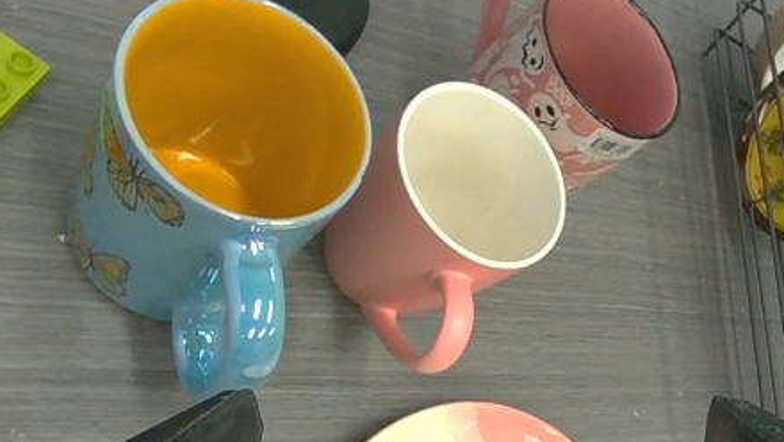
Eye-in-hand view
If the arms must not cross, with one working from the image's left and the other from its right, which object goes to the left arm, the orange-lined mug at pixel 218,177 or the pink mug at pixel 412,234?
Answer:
the orange-lined mug
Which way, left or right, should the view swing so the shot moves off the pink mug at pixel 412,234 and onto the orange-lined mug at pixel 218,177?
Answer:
left
